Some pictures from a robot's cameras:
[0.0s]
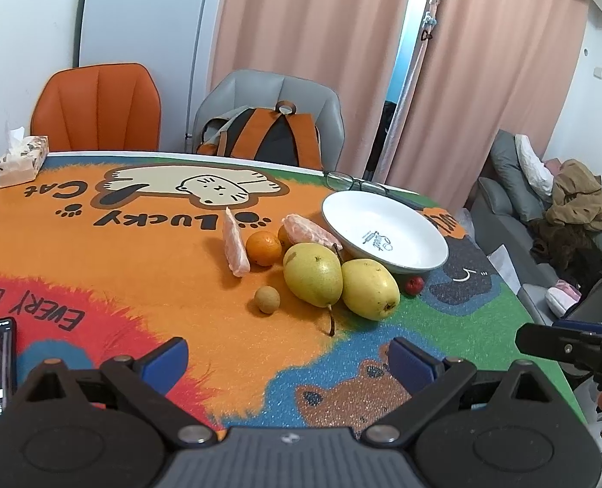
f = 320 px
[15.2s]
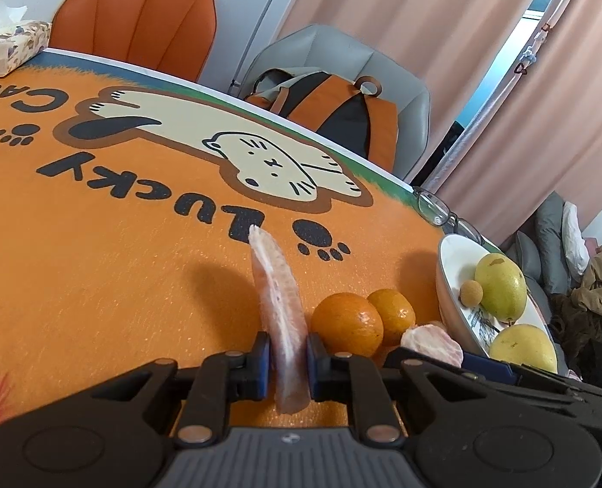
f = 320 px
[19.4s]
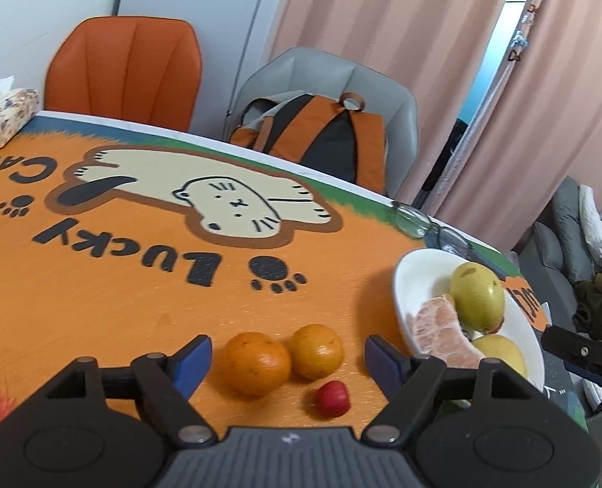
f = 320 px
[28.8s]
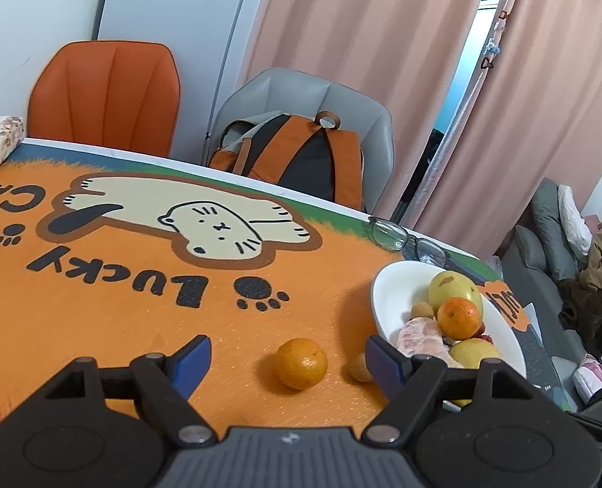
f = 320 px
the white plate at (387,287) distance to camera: 32.1cm
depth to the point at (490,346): 23.6cm
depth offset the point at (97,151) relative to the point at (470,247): -145.1cm
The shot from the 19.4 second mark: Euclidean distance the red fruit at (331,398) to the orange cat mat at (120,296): 17.0cm
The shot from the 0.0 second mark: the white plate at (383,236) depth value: 50.9cm
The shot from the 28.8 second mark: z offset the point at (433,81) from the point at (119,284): 108.0cm
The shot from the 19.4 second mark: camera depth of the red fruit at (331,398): 18.9cm
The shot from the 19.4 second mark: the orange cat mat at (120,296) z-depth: 21.3cm
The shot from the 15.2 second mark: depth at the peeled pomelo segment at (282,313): 13.6cm
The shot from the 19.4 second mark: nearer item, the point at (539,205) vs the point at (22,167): the point at (22,167)
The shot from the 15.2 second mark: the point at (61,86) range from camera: 25.9cm
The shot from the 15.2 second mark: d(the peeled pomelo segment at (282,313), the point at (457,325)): 15.9cm
